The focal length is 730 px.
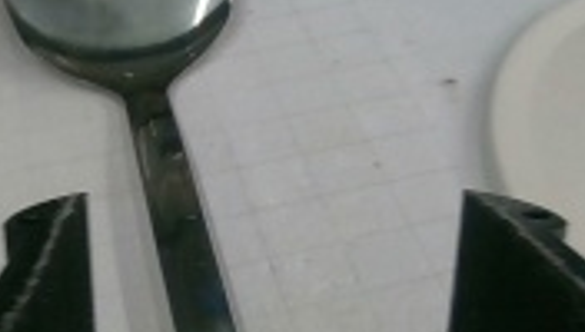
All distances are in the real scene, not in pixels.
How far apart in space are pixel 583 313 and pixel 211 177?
0.183 metres

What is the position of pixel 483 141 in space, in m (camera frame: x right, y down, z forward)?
(0.065, -0.008, 0.262)

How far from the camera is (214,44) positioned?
0.978 feet

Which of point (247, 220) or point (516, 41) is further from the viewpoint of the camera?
point (516, 41)

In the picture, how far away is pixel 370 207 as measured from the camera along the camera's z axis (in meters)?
0.243

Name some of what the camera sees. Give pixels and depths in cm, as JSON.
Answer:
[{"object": "handle", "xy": [201, 307], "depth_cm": 20.0}]

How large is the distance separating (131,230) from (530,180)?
128 millimetres

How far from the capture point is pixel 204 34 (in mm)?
288

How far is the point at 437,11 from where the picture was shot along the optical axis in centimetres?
31.7

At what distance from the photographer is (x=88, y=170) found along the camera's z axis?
9.80 inches

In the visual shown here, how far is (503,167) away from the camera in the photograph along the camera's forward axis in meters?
0.242

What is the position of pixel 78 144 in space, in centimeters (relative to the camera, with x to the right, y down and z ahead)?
(-7.8, -0.8, 25.8)

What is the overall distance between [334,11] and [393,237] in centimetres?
12.0

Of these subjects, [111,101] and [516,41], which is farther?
[516,41]

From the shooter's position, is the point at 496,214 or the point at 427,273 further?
the point at 427,273

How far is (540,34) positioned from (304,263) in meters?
0.134

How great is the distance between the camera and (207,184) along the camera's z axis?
0.812 feet

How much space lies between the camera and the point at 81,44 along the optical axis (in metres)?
0.275
